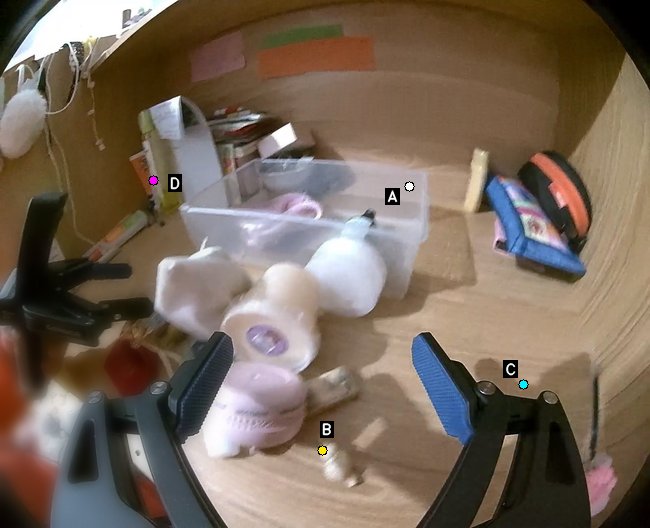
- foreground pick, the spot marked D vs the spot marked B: the spot marked B
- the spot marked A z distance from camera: 11.8 inches
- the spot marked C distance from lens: 5.6 inches
